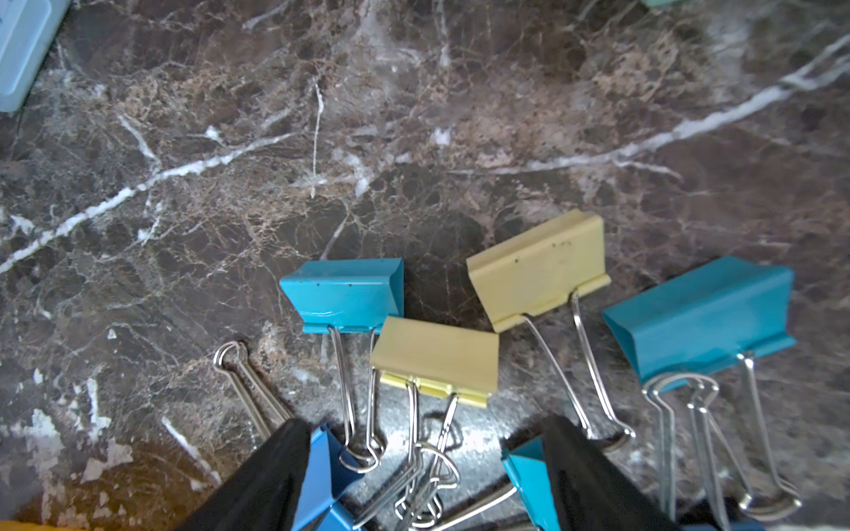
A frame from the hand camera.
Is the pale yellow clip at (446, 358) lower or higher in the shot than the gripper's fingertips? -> The pale yellow clip at (446, 358) is higher in the shot.
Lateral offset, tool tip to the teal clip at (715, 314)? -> 10.0 cm right to line up with the teal clip at (715, 314).
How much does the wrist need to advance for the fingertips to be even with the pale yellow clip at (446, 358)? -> About 2.9 cm along the axis.
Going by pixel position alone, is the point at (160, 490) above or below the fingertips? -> In the 2D image, the point at (160, 490) is below the fingertips.
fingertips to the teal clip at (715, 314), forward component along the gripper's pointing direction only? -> The teal clip at (715, 314): 2.3 cm.
